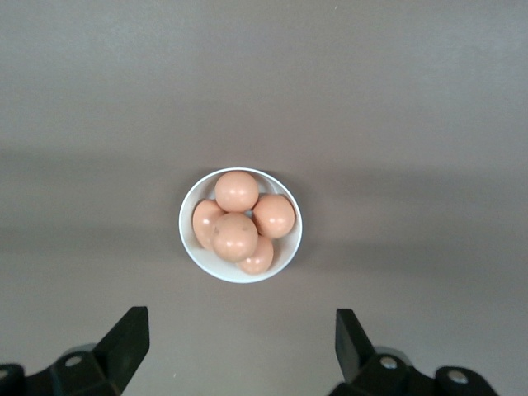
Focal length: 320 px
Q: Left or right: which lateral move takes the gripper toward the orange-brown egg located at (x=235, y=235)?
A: left
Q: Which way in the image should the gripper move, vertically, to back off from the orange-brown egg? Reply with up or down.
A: down
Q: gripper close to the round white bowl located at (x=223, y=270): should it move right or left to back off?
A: right
